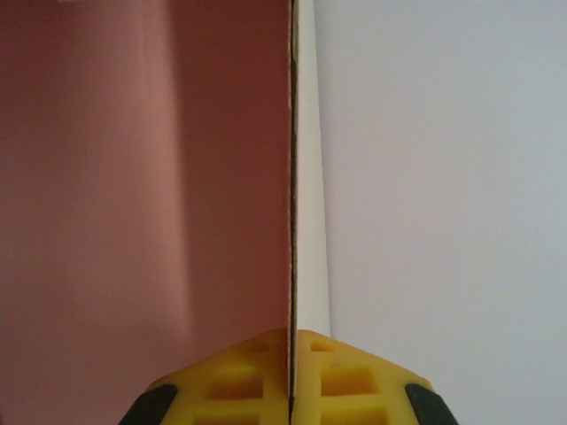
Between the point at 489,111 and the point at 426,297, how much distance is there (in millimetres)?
278

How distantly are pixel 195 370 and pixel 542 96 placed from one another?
525 mm

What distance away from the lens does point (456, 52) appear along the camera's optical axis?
446mm

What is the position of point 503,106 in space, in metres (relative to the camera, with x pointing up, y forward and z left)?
(0.136, 0.442, -0.282)

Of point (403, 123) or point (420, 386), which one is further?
point (403, 123)

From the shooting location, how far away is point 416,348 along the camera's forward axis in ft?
1.794

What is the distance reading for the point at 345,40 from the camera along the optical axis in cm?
48.9

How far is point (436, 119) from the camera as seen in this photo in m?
0.471

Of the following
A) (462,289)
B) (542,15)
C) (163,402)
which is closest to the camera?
(163,402)

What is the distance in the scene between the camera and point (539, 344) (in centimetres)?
48.6

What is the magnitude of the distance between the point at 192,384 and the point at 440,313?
0.539 metres

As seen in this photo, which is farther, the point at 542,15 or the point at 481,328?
the point at 481,328

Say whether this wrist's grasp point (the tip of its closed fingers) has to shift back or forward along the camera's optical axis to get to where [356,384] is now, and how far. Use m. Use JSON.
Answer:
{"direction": "back", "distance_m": 0.022}

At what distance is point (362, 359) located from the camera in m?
0.073

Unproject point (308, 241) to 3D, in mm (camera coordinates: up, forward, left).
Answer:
(-39, 464, -31)

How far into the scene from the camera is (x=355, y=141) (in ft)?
1.685

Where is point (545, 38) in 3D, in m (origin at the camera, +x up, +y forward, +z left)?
(0.210, 0.414, -0.314)

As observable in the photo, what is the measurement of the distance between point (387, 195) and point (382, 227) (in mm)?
51

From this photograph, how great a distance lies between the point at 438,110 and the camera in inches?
18.42

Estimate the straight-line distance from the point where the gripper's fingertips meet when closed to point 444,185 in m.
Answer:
0.456

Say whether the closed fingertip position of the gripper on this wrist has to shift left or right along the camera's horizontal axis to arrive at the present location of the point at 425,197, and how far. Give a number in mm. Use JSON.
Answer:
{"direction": "right", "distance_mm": 201}

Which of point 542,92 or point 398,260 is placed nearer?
point 542,92

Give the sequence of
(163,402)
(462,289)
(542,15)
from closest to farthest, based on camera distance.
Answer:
(163,402) < (542,15) < (462,289)

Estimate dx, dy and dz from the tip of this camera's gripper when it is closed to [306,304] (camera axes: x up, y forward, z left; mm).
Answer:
(-86, 363, -26)

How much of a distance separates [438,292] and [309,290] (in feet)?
0.669

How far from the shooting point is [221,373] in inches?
2.76

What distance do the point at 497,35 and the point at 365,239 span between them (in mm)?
319
